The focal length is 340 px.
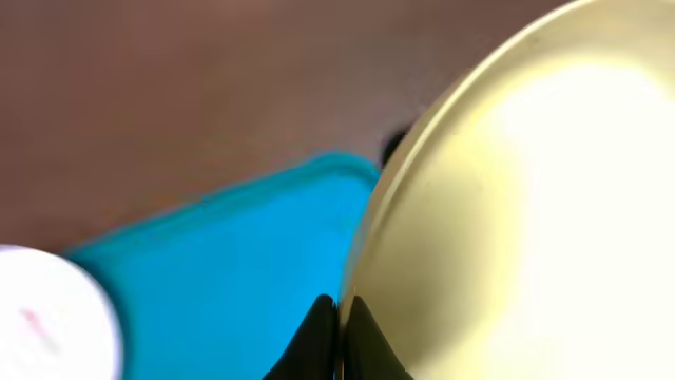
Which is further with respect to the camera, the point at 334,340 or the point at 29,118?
the point at 29,118

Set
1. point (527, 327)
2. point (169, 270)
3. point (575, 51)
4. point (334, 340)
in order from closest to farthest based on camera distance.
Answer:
point (334, 340), point (575, 51), point (527, 327), point (169, 270)

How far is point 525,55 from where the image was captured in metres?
0.104

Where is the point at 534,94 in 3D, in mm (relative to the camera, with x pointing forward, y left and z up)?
(111, -63, 31)

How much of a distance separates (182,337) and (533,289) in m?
0.262

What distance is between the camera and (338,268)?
27.2cm

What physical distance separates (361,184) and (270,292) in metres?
0.114

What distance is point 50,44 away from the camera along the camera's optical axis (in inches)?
13.52

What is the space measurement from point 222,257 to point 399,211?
21.8 centimetres

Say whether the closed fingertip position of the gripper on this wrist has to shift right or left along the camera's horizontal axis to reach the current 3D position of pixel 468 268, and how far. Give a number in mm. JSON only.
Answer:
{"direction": "right", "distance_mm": 46}

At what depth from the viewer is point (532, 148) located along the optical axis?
0.378 ft

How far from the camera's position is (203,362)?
0.271 metres

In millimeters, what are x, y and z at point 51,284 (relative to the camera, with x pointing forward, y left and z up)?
(277, 236, -76)

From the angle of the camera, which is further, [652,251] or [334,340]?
[652,251]

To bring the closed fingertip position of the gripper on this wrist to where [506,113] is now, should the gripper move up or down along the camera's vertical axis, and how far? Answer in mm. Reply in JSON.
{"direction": "up", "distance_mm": 59}

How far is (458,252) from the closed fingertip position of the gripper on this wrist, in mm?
48

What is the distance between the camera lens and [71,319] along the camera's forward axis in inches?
10.96

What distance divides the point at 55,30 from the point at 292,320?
37.5cm

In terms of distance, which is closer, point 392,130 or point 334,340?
point 334,340

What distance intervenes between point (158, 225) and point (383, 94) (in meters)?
0.226

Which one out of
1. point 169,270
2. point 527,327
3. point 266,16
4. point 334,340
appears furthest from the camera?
point 266,16

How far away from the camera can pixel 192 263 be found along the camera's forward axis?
0.286 metres

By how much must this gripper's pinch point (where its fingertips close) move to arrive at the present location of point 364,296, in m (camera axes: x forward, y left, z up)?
(0.012, -0.009, 0.001)

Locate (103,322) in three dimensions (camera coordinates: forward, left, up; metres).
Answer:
(0.276, 0.192, -0.107)

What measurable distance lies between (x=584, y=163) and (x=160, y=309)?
305mm

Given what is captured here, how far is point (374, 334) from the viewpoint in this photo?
7.0cm

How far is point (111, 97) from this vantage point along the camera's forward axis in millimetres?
326
